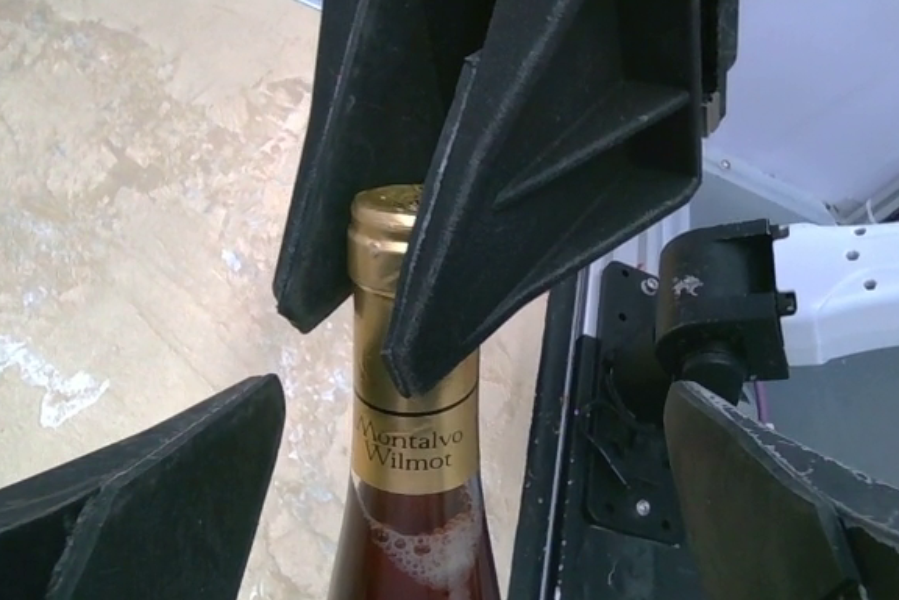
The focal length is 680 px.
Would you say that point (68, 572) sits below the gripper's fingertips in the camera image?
Yes.
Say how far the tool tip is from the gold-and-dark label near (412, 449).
1.8 cm.
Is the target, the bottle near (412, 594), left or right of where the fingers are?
Left.
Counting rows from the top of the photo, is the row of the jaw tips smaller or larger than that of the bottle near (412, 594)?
Smaller.
